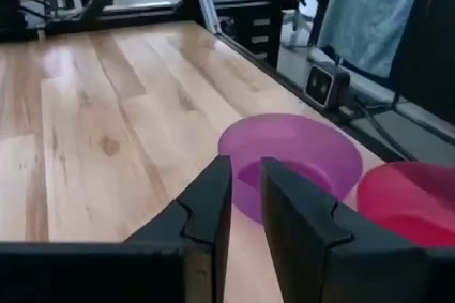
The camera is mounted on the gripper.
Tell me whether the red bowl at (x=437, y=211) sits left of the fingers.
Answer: no
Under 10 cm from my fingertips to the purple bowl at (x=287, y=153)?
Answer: no
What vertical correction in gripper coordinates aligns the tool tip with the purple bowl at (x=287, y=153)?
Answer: Move 98 mm down.
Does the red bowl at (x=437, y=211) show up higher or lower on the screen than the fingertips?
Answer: In the photo, the red bowl at (x=437, y=211) appears lower than the fingertips.
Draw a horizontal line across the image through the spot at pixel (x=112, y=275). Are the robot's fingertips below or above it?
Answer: The robot's fingertips appear above the spot at pixel (x=112, y=275) in the image.
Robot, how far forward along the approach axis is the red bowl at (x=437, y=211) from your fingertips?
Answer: The red bowl at (x=437, y=211): 141 mm.
